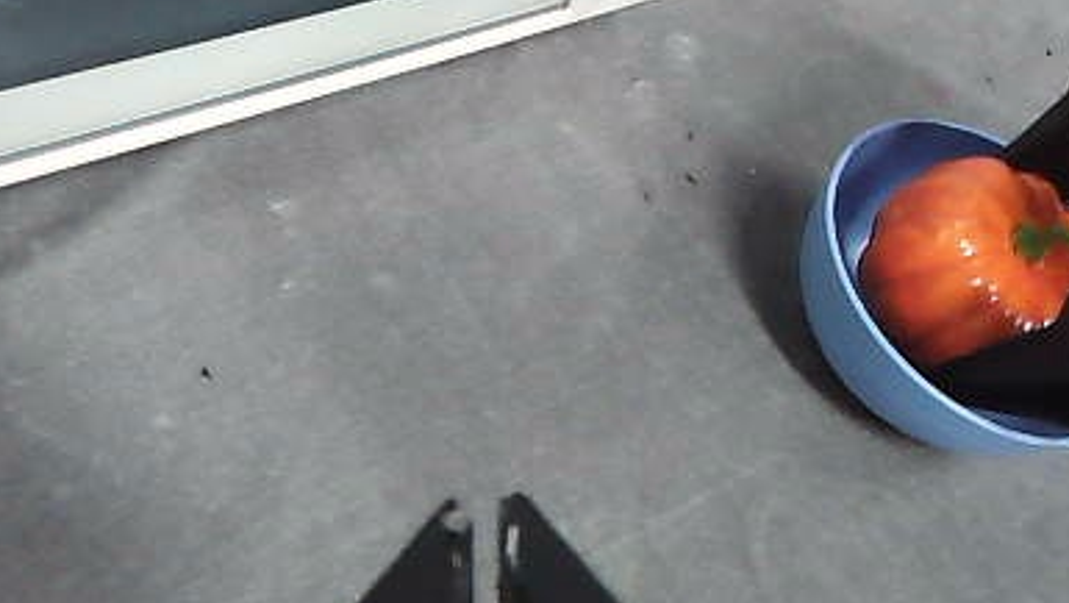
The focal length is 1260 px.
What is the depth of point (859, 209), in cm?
49.5
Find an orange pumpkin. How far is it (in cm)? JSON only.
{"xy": [975, 259], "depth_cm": 43.2}
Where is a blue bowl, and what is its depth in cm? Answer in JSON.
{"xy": [895, 151], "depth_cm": 49.1}
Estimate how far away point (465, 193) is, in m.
0.471
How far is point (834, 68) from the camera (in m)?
0.582
